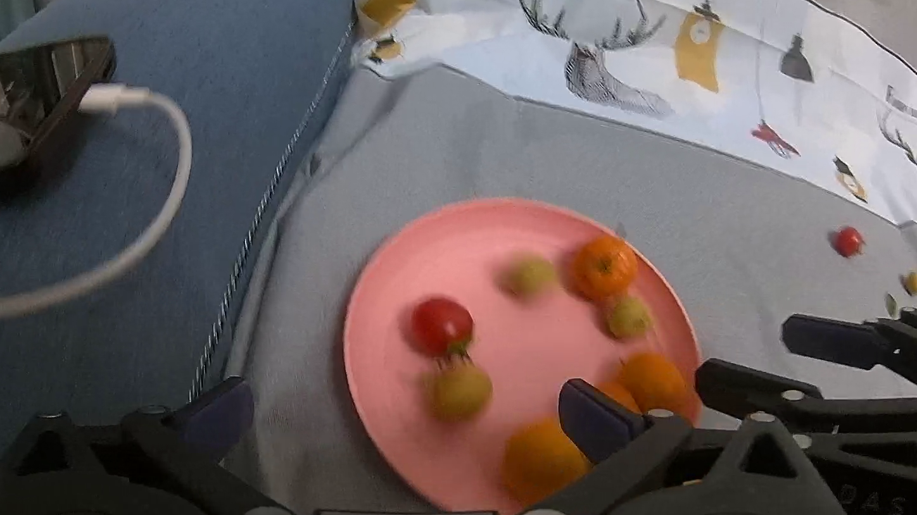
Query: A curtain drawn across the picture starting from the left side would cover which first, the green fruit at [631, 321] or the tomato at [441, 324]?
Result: the tomato
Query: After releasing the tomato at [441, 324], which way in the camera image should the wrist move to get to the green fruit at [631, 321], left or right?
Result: right
